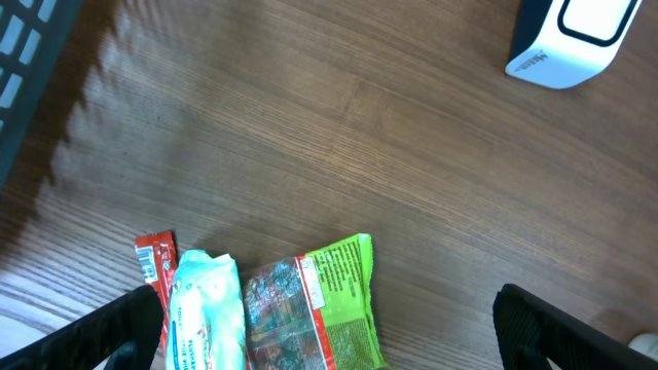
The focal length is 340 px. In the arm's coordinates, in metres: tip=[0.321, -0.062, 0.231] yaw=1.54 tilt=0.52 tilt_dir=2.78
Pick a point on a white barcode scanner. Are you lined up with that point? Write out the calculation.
White barcode scanner: at (570, 32)
Where the gripper would land: (285, 226)
Error right in the image ≈ 0.269 m
Error up in the image ≈ 0.191 m
Image right, in the arm's axes = (cos(yaw), sin(yaw)) = (cos(1.54), sin(1.54)) = (0.031, 1.000)
Image up, in the arm's axes = (-sin(yaw), cos(yaw)) = (-1.000, 0.031)
Move = error right × image right + error up × image up = 0.269 × (0.031, 1.000) + 0.191 × (-1.000, 0.031) = (-0.183, 0.275) m
Goal = tip + move = (0.321, -0.062) + (-0.183, 0.275) = (0.138, 0.213) m
Length of the move = √((-0.183)² + 0.275²) = 0.330 m
Lined up (within 0.02 m)? 0.330 ≥ 0.02, so no
